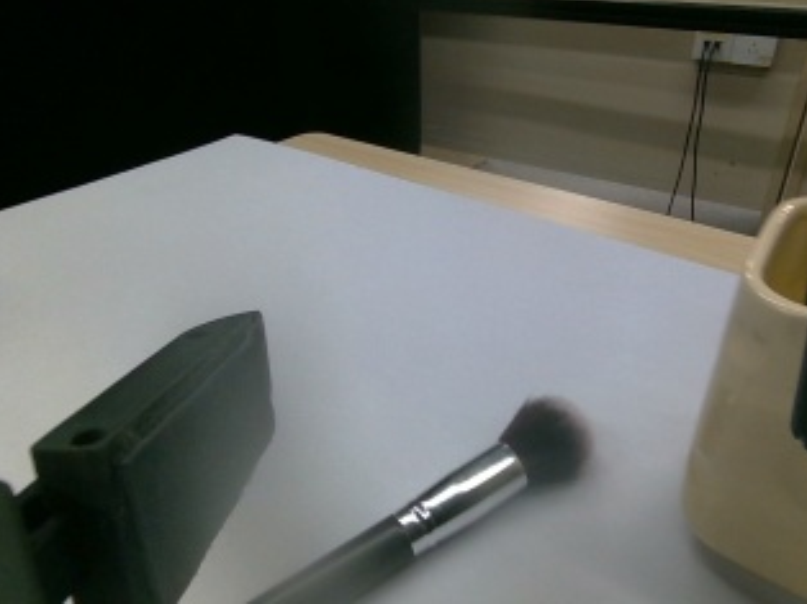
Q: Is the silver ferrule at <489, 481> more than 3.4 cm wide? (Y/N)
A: N
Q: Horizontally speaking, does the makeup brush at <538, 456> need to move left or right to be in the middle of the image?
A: left
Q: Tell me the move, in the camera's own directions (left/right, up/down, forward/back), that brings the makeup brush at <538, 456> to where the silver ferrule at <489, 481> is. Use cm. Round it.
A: left 2, then down 1, then back 1
